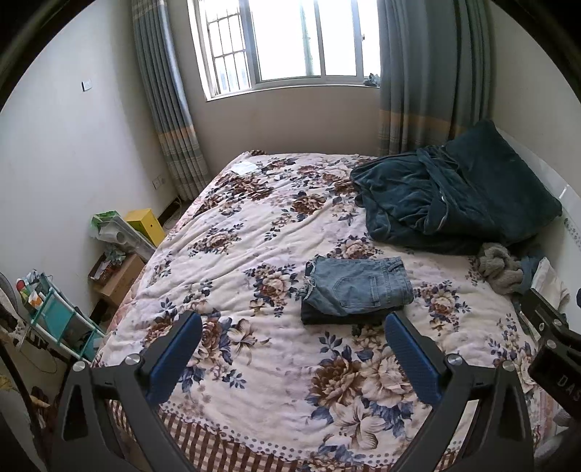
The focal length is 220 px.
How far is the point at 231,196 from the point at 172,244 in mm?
458

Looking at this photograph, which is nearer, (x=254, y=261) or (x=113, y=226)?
(x=254, y=261)

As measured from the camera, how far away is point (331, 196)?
1.150m

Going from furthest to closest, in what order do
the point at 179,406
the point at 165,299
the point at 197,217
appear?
the point at 197,217
the point at 165,299
the point at 179,406

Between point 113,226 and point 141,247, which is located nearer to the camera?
point 113,226

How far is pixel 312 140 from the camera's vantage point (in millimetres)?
1658

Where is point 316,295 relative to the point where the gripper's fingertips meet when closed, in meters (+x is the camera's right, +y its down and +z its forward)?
(0.076, 0.112, 0.530)

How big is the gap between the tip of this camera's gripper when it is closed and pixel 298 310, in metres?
0.608

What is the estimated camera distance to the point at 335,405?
0.483 m

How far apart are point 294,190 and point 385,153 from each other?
3.045 feet

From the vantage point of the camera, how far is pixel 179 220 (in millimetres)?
1226

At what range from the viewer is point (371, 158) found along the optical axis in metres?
1.427

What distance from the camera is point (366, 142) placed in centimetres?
155.9

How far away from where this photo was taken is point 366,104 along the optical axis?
1343 millimetres

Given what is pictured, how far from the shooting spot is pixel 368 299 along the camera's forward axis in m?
0.633

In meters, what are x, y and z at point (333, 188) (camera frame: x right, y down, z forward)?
(0.238, -0.332, 1.197)

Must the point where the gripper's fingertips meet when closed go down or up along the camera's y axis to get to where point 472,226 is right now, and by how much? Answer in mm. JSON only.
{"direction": "up", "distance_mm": 125}

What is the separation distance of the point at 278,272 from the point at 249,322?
227mm

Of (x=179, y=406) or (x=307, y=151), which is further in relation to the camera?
(x=307, y=151)

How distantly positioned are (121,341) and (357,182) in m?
1.367

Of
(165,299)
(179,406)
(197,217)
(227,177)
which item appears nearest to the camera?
(179,406)

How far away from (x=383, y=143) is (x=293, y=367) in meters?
1.656

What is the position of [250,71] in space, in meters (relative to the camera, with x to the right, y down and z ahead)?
(-0.357, -1.531, 1.443)

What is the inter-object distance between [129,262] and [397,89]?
7.810ft

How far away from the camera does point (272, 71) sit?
146.8 centimetres

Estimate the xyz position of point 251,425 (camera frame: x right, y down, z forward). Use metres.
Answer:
(-0.108, 0.481, 0.447)

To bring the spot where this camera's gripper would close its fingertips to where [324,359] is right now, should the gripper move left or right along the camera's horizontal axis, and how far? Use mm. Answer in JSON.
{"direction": "right", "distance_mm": 98}
